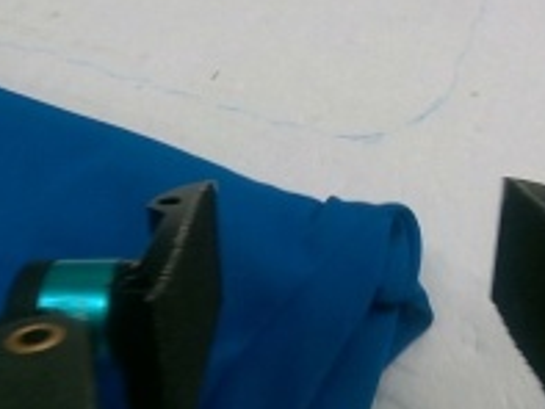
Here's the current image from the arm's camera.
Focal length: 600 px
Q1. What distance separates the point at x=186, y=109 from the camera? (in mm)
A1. 197

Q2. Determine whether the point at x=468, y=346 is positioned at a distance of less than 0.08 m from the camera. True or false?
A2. False.

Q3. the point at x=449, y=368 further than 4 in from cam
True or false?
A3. True.

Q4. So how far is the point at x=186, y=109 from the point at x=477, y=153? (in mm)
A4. 92

